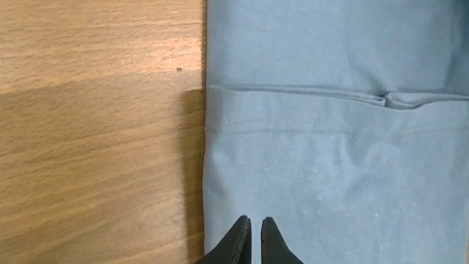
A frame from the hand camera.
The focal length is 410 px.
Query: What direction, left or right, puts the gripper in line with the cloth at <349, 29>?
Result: right
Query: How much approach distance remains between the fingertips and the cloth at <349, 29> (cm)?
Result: 17.1 centimetres
